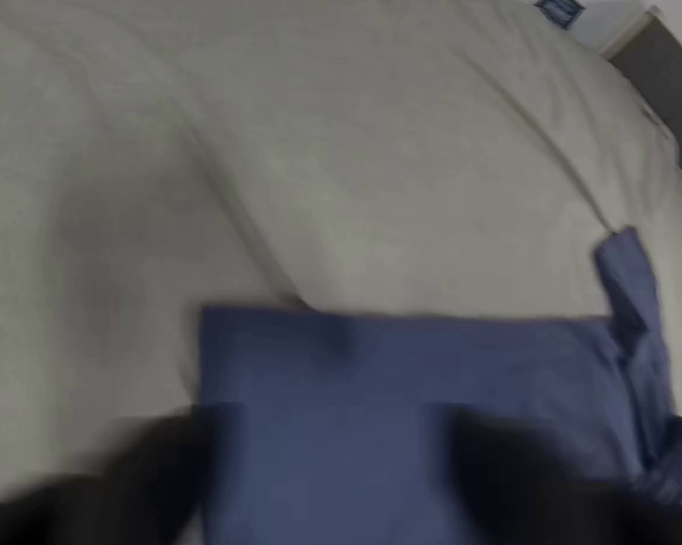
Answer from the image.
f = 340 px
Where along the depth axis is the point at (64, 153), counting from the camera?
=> roughly 15.3cm
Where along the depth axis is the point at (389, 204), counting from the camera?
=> roughly 22.6cm
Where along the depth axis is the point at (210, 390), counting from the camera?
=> roughly 15.4cm
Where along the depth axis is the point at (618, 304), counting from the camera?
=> roughly 29.8cm
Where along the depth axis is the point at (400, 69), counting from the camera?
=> roughly 28.3cm
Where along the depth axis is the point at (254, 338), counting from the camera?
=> roughly 16.8cm
